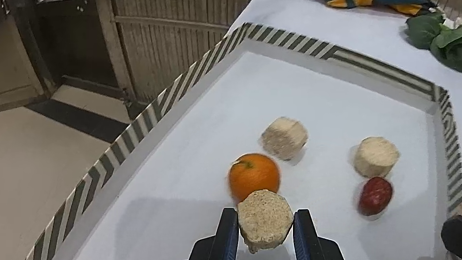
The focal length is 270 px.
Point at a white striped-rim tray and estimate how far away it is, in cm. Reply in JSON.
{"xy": [383, 73], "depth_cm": 24.5}
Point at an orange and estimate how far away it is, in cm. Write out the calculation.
Position in the image: (255, 176)
Edge pixels: (228, 182), (280, 168)
Apparent span = sqrt((280 - 228)**2 + (182 - 168)**2) = 54 px
True span ~ 3.2 cm
Depth = focal length * true span / apparent span = 270 * 3.2 / 54 = 16.0 cm
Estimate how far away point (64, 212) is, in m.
0.123
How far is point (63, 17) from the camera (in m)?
1.023
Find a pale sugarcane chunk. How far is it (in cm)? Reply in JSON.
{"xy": [266, 226], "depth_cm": 11.4}
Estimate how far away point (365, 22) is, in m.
0.384
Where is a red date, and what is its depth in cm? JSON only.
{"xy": [375, 195], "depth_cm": 16.6}
